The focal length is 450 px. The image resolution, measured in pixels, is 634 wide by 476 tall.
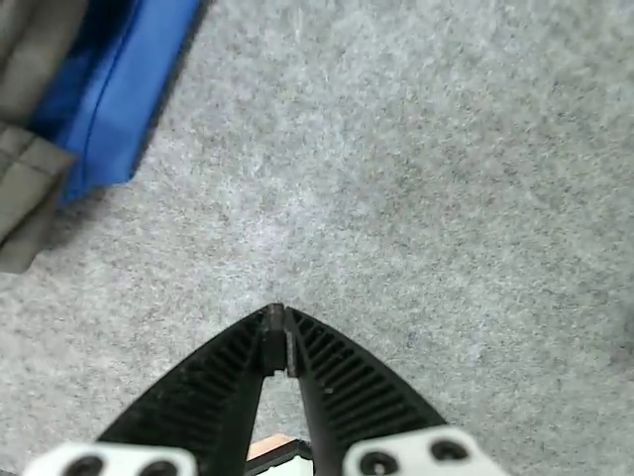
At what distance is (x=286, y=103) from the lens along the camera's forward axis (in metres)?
0.159

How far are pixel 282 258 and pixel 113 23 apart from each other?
0.101 m

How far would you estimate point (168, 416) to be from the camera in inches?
3.31

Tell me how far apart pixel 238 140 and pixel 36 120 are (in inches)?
2.49

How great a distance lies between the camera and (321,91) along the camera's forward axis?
157 mm

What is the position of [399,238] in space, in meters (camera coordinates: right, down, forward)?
(0.038, 0.002, 0.182)

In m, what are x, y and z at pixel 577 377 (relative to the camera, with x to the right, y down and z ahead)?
(0.130, 0.069, 0.216)

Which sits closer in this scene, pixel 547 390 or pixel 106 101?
pixel 106 101

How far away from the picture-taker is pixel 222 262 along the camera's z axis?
0.186 m

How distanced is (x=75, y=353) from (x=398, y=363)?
0.149 m

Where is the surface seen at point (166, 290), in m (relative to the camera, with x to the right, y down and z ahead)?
(-0.059, 0.024, 0.192)

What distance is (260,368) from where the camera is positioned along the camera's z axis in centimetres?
11.1

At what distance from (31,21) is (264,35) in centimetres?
6.7

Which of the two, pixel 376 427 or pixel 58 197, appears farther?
pixel 58 197

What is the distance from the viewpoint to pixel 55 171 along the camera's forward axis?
0.439 ft

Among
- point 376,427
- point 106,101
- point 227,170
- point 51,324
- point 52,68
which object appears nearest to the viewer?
point 376,427

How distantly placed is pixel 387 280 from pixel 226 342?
0.099m

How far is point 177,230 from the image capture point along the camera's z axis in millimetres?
180

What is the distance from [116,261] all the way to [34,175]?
0.202 feet

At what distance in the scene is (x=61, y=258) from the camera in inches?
7.31

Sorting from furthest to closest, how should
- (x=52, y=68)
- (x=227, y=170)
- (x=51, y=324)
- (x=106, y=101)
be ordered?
1. (x=51, y=324)
2. (x=227, y=170)
3. (x=106, y=101)
4. (x=52, y=68)

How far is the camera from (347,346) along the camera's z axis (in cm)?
10.6

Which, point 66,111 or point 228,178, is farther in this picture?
point 228,178
